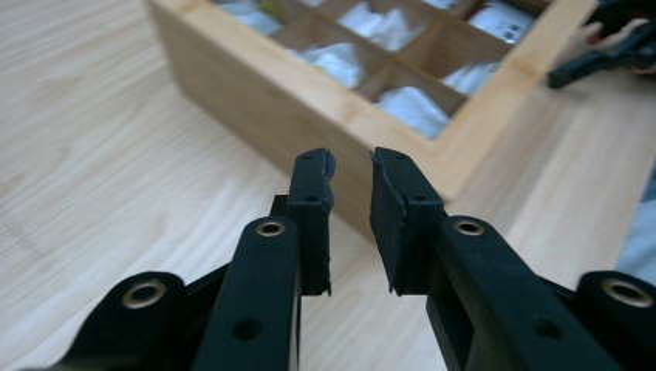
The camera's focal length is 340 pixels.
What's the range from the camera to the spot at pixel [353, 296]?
About 20.6 centimeters
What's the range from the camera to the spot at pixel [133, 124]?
About 26.1 centimeters
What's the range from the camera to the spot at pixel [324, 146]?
About 18.6 centimeters
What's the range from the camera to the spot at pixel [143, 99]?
About 27.5 centimeters
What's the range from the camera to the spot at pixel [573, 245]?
About 23.7 centimeters
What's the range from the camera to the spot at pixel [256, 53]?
About 18.6 centimeters
